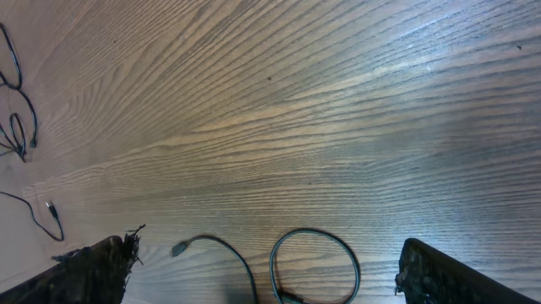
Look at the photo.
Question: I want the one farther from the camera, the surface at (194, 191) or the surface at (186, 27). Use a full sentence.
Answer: Seen from the camera, of the surface at (194, 191) and the surface at (186, 27) the further one is the surface at (194, 191).

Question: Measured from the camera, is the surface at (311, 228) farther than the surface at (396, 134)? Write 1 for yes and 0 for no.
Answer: 1

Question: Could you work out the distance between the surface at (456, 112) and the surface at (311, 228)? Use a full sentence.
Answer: Going straight from the surface at (456, 112) to the surface at (311, 228) covers 16.7 cm.

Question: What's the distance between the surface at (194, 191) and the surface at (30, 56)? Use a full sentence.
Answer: Taking depth into account, the surface at (194, 191) and the surface at (30, 56) are 46.0 cm apart.

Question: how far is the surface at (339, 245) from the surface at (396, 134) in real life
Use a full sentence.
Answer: Measured point to point, the surface at (396, 134) and the surface at (339, 245) are 12.4 cm apart.

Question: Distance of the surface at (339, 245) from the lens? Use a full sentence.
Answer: The estimated depth of the surface at (339, 245) from the camera is 27.2 cm.

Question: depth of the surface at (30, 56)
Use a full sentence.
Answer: In this image, the depth of the surface at (30, 56) is roughly 52.5 cm.

